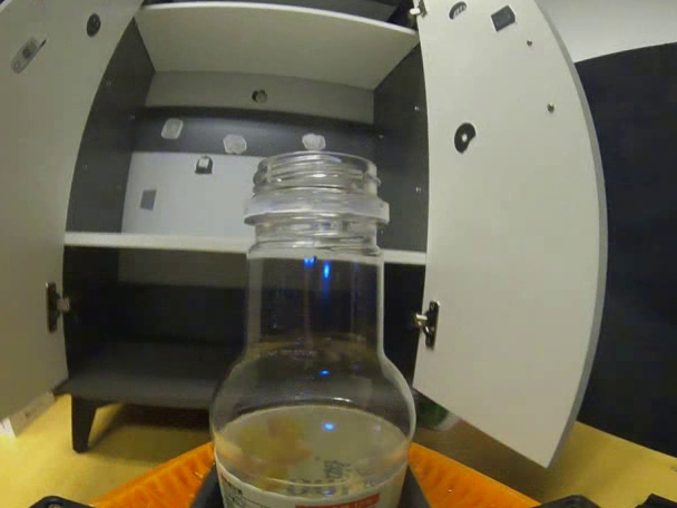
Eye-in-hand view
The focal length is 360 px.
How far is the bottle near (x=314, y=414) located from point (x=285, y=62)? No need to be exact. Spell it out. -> seventy-four centimetres
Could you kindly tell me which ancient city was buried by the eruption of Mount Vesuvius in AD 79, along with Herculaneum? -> Pompeii
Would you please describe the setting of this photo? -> It is an indoor space with a white and dark cabinet standing on a yellowish surface.
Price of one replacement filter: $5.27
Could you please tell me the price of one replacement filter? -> $5.27
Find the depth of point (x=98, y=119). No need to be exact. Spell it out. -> forty centimetres
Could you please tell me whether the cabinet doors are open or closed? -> They are open.
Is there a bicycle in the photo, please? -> No, there isn't.
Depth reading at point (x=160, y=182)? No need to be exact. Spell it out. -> sixty-one centimetres
